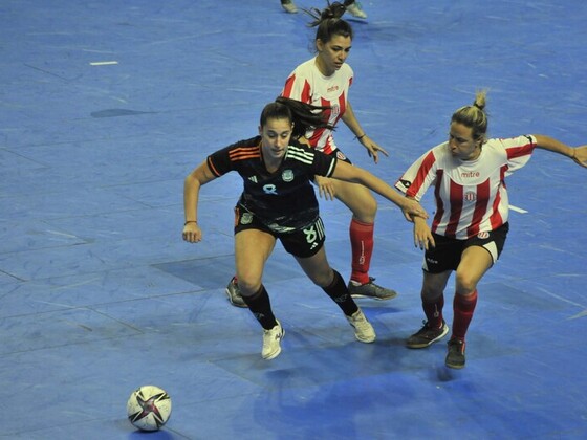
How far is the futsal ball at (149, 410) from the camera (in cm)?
1362.5
